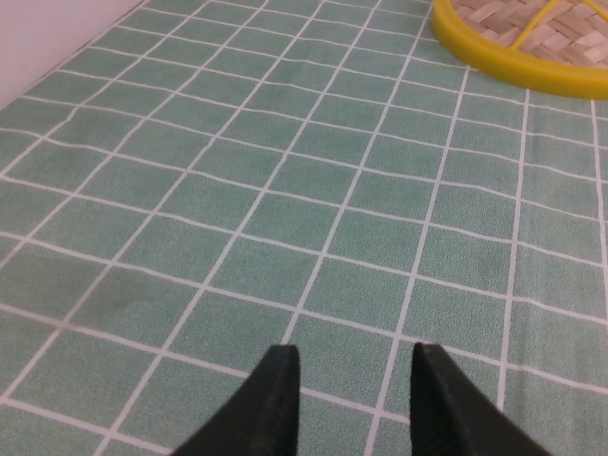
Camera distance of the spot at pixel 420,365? The depth of the spot at pixel 420,365 is 104 mm.
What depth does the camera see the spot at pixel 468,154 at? The camera depth at the spot at pixel 468,154 is 374 mm.
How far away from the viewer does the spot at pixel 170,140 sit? The camera is separated from the spot at pixel 170,140 by 378 mm.
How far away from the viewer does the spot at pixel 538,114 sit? The spot at pixel 538,114 is at a depth of 412 mm.
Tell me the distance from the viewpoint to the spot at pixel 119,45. Along the camera's viewing axis, the spot at pixel 119,45 is 472 mm out.
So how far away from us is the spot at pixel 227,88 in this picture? The estimated depth of the spot at pixel 227,88 from the camera is 428 mm.
